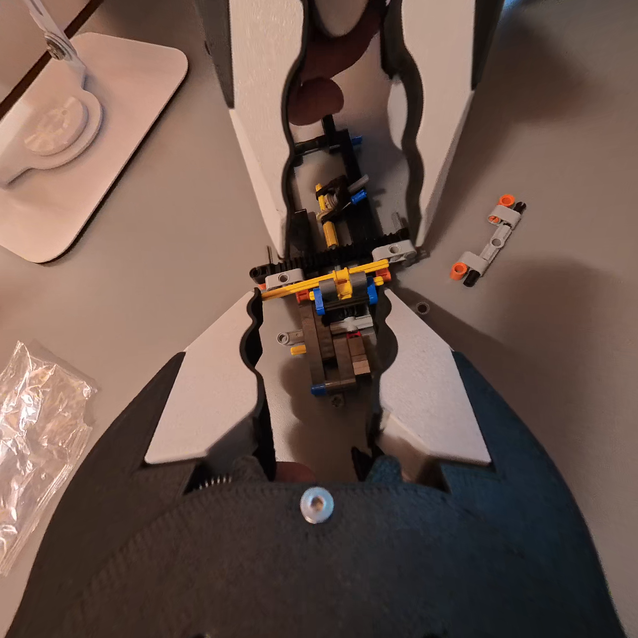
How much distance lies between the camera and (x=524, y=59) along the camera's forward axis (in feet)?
0.601

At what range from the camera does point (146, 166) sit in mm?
221

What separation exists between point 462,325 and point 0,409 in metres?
0.308

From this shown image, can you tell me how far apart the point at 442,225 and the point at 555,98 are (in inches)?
4.46

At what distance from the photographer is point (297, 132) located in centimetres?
20.2

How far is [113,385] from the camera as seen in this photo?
17.7 cm

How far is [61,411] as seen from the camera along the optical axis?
17.8 cm

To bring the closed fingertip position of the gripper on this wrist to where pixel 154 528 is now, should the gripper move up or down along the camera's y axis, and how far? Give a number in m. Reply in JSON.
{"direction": "down", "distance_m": 0.052}

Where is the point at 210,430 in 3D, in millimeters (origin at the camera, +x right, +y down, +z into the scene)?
(-27, 28, 66)

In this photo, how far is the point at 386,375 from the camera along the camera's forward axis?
81 mm

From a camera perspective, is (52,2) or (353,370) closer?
(353,370)

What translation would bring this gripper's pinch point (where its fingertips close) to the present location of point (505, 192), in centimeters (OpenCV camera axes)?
(11.4, -6.2, 1.2)

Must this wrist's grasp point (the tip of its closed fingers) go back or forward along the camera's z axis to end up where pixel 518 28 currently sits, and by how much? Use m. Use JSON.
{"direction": "forward", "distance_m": 0.039}

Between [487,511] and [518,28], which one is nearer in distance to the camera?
[487,511]

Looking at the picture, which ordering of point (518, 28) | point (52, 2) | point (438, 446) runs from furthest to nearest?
point (52, 2)
point (518, 28)
point (438, 446)

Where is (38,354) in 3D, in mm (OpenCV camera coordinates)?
(-202, 25, 193)

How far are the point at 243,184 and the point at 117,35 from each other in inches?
9.81

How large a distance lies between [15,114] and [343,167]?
334 mm

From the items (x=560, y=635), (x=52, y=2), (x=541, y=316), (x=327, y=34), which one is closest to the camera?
(x=560, y=635)

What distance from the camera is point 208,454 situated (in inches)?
2.42

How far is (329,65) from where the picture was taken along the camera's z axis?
132 mm

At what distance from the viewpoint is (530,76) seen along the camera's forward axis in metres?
0.180

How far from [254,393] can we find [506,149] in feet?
0.693

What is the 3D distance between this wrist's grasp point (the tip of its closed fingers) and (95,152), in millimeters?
245

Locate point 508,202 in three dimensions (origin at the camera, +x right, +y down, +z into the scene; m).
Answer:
(0.112, -0.069, 0.158)

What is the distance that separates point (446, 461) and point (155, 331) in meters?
0.186

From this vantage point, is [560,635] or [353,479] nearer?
[560,635]
